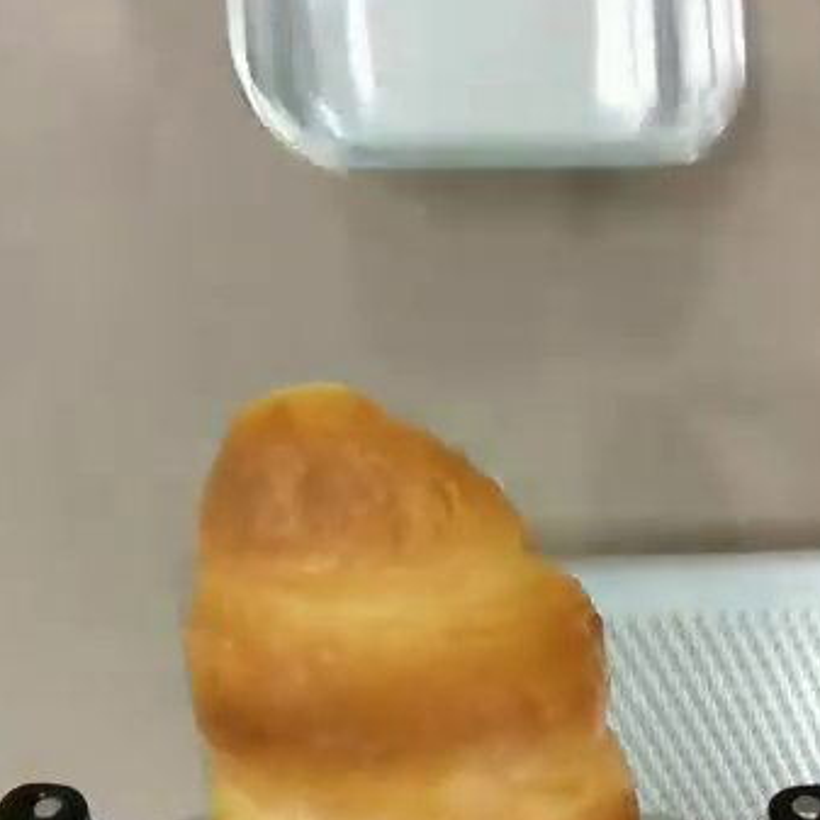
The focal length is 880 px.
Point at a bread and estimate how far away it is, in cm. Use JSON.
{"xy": [422, 806], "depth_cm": 7.7}
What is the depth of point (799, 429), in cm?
28.0
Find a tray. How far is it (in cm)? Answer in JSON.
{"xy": [444, 27], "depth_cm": 24.1}
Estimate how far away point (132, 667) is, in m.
0.304
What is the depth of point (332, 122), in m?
0.243
